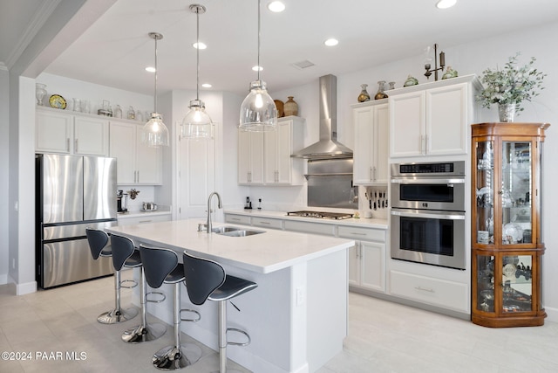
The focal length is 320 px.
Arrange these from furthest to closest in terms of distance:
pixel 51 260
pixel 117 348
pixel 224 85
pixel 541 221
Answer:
1. pixel 224 85
2. pixel 51 260
3. pixel 541 221
4. pixel 117 348

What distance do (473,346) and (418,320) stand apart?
568 millimetres

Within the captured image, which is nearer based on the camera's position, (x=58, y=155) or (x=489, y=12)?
(x=489, y=12)

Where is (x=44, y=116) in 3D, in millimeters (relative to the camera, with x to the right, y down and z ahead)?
(-3179, -947, 4316)

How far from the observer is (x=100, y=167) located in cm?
450

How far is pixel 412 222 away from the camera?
11.5ft

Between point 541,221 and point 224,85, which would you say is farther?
point 224,85

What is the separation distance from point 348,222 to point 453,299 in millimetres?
1341

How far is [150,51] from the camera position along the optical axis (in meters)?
3.79

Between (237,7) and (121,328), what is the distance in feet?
10.3

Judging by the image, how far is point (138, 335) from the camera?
2756 millimetres

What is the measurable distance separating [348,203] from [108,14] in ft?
11.8

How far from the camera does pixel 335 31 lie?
3293 mm

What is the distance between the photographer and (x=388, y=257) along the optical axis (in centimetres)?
365

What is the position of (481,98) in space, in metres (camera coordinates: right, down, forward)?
(2.04, -0.88, 3.19)

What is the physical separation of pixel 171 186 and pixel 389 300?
3728mm

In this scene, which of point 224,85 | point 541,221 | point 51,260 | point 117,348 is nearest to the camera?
point 117,348

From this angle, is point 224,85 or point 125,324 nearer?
point 125,324

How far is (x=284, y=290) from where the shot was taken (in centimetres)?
209

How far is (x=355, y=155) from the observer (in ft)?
13.8

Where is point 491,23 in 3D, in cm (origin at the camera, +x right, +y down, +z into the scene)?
(210, -161, 314)

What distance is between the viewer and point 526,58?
3.30 m

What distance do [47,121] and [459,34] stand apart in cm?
522
